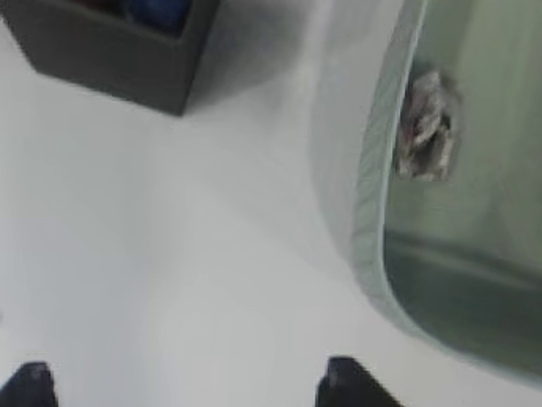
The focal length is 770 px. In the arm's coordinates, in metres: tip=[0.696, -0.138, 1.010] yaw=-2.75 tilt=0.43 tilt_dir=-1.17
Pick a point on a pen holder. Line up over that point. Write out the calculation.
Pen holder: at (95, 27)
Going straight down, the gripper lands at: (175, 280)
Error right in the image ≈ -0.027 m
Error up in the image ≈ 0.091 m
Image right, in the arm's axes = (cos(yaw), sin(yaw)) = (cos(-2.75), sin(-2.75)) = (-0.924, -0.382)
Image up, in the arm's axes = (-sin(yaw), cos(yaw)) = (0.382, -0.924)
Move = error right × image right + error up × image up = -0.027 × (-0.924, -0.382) + 0.091 × (0.382, -0.924) = (0.060, -0.074) m
Target = tip + move = (0.696, -0.138) + (0.060, -0.074) = (0.756, -0.212) m
Length of the move = √(0.060² + (-0.074)²) = 0.095 m
Already lined up (within 0.02 m)? 0.095 ≥ 0.02, so no
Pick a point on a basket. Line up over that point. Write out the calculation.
Basket: at (363, 231)
Going straight down, the gripper lands at: (175, 280)
Error right in the image ≈ 0.067 m
Error up in the image ≈ 0.022 m
Image right, in the arm's axes = (cos(yaw), sin(yaw)) = (cos(-2.75), sin(-2.75)) = (-0.924, -0.382)
Image up, in the arm's axes = (-sin(yaw), cos(yaw)) = (0.382, -0.924)
Move = error right × image right + error up × image up = 0.067 × (-0.924, -0.382) + 0.022 × (0.382, -0.924) = (-0.054, -0.046) m
Target = tip + move = (0.696, -0.138) + (-0.054, -0.046) = (0.642, -0.184) m
Length of the move = √((-0.054)² + (-0.046)²) = 0.071 m
Already lined up (within 0.02 m)? 0.071 ≥ 0.02, so no
